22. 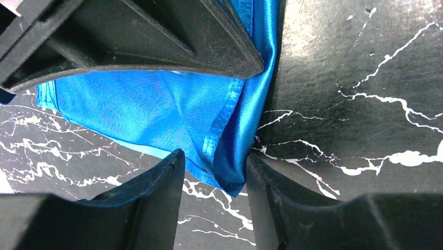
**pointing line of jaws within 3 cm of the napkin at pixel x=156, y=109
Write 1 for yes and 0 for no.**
0

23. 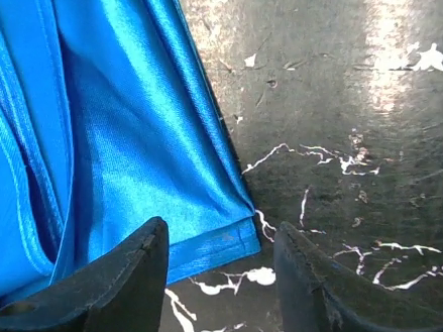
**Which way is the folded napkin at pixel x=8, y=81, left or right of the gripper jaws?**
Left.

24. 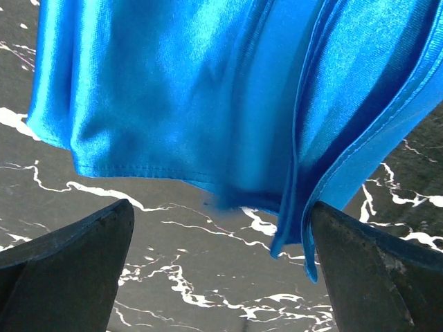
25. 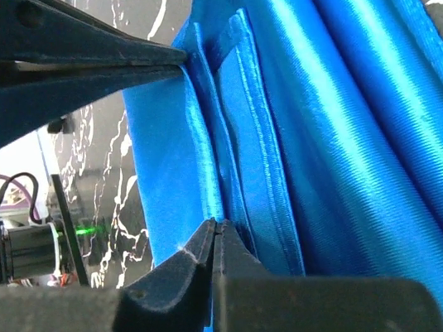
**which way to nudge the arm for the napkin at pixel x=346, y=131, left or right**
Right.

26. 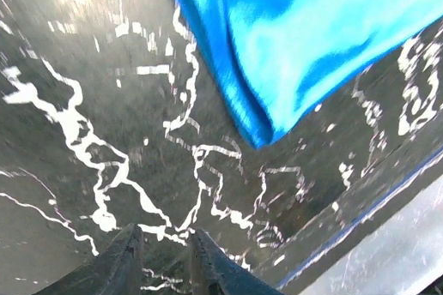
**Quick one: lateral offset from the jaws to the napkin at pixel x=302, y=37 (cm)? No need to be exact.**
7 cm right.

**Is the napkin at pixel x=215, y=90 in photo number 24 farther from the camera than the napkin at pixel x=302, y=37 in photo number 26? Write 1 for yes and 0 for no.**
0

